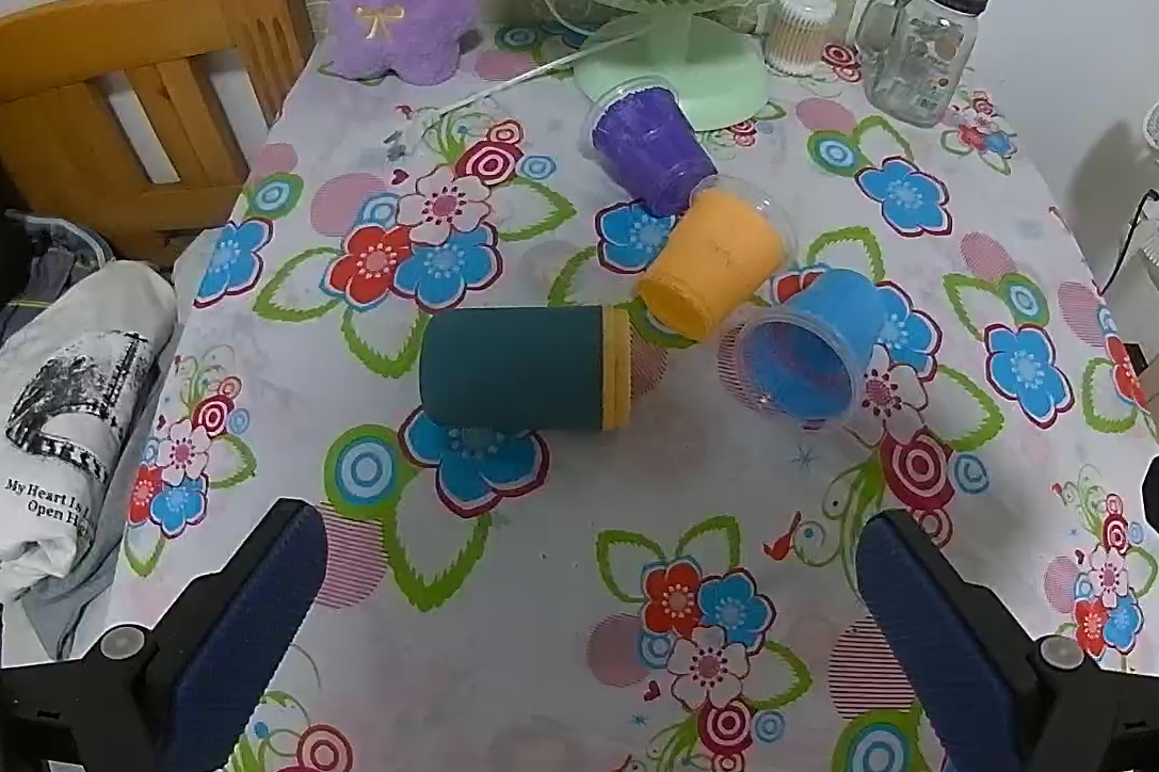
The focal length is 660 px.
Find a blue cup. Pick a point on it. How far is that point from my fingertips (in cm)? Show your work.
Where the fingertips would meet: pixel (586, 488), depth ≈ 13.1 cm
Blue cup: pixel (816, 371), depth ≈ 36.3 cm
Forward = object depth − fingertip depth = 36.3 − 13.1 = 23.2 cm
Right of the fingertips ≈ 13.3 cm
Down from the fingertips ≈ -0.3 cm
Total distance = √(forward² + right² + down²) = √(23.2² + 13.3² + (-0.3)²) = 26.7 cm
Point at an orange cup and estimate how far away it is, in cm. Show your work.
Location: (733, 236)
Opposite edges: (649, 311), (770, 199)
Size in the image = √((770 − 649)² + (311 − 199)²) = 165 px
Actual size ≈ 10.0 cm
Distance = focal length × actual size / size in the image = 660 × 10.0 / 165 = 40.0 cm
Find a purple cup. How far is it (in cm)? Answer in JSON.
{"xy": [638, 130], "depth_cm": 43.2}
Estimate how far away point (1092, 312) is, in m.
0.424
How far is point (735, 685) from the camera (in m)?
0.285
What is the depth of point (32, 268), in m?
0.697
